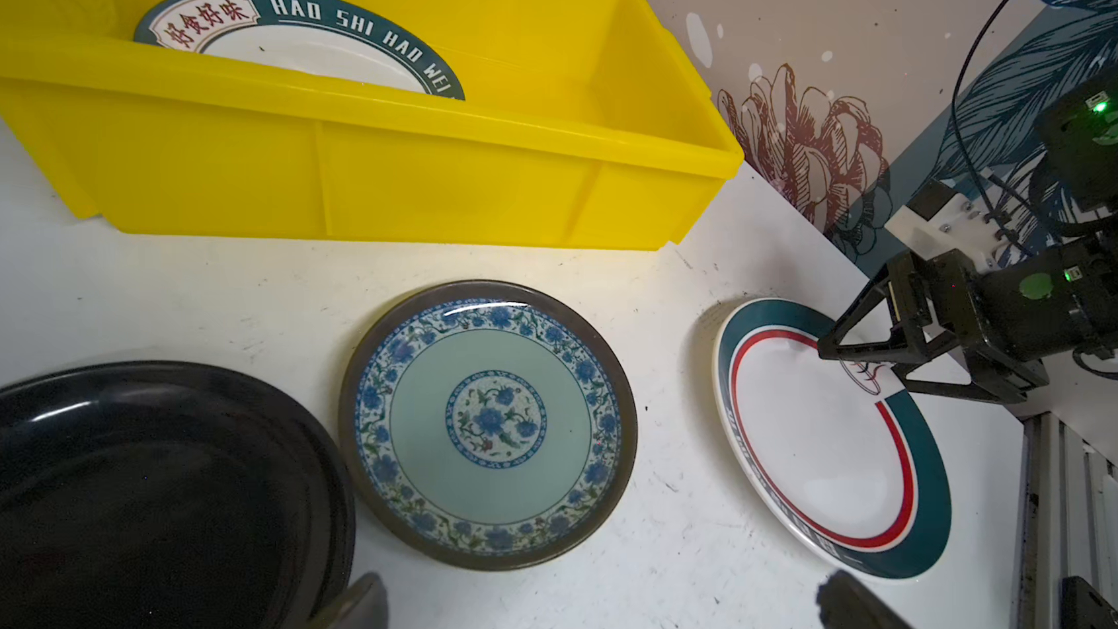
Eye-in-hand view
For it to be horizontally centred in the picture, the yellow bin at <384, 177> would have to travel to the right.
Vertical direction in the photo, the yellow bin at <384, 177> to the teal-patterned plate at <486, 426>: down.
